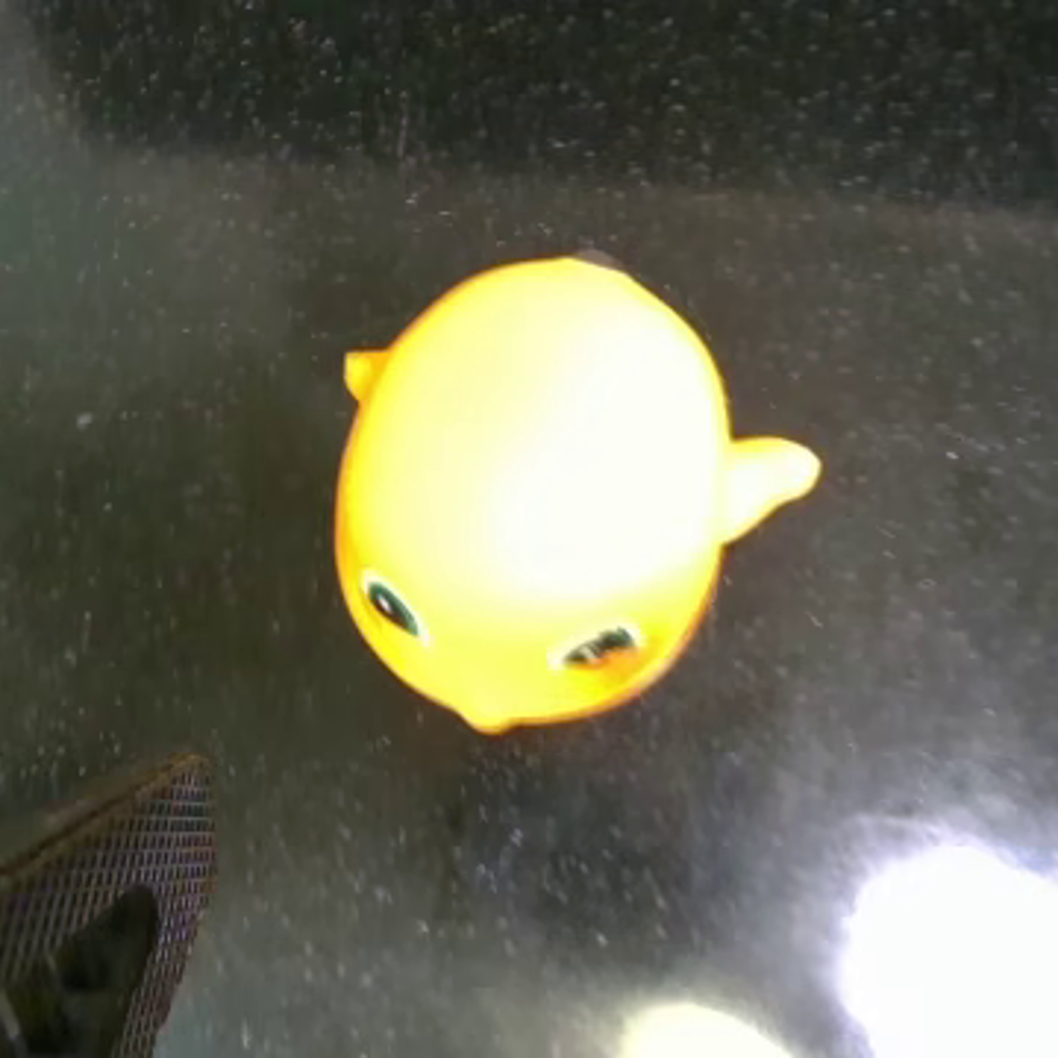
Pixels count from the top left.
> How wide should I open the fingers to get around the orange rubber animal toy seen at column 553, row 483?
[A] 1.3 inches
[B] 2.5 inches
B
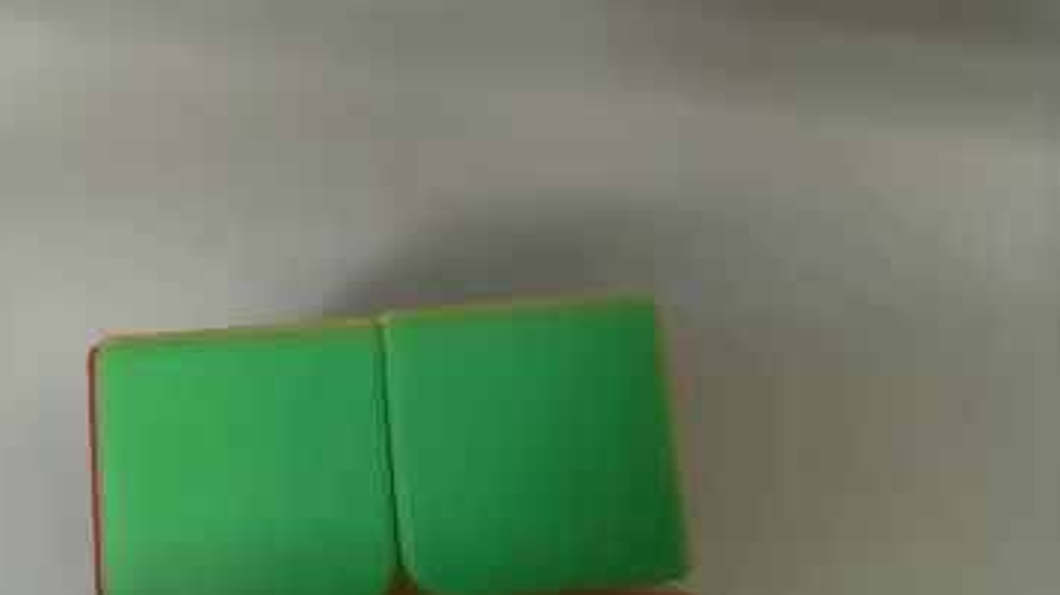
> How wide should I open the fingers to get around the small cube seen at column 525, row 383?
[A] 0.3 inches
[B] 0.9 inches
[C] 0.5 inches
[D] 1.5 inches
B
